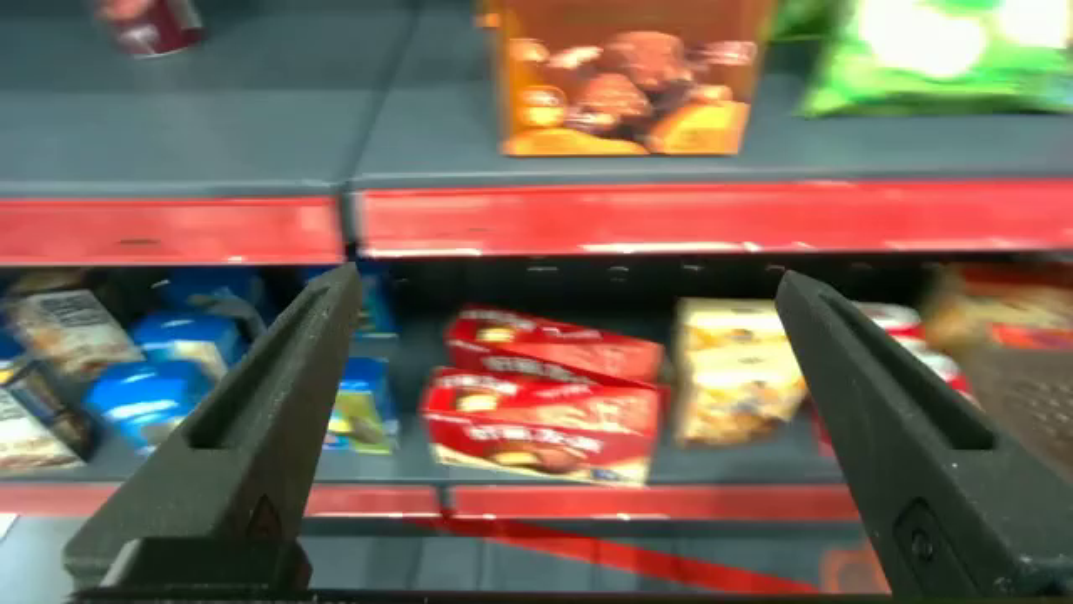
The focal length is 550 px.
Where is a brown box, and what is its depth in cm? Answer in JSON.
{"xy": [627, 72], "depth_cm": 29.5}
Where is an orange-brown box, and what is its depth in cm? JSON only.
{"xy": [520, 425], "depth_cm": 48.7}
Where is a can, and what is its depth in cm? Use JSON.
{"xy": [155, 26], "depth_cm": 41.6}
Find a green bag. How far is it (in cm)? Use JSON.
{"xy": [926, 56], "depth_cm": 33.9}
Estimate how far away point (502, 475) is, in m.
0.537
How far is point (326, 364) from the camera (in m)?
0.099
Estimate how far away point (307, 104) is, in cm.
35.7
